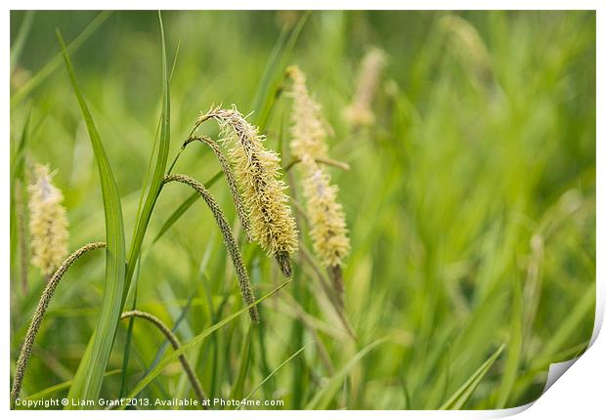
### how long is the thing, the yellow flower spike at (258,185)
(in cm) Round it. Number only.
10

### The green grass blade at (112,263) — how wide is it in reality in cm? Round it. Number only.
1

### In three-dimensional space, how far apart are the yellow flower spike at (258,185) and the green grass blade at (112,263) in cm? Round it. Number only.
10

